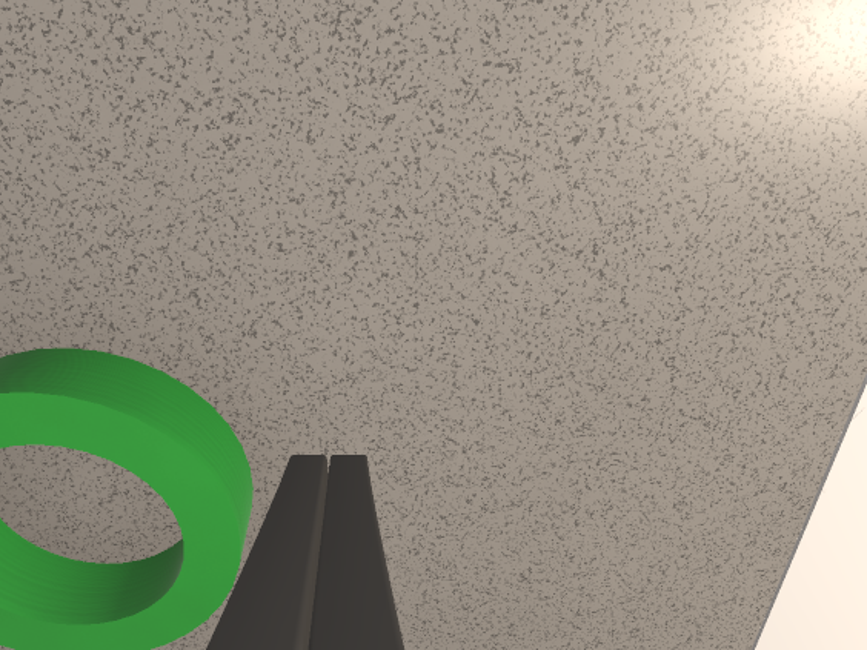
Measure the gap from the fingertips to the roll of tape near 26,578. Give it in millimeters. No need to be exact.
156
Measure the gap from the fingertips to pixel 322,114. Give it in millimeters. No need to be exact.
93
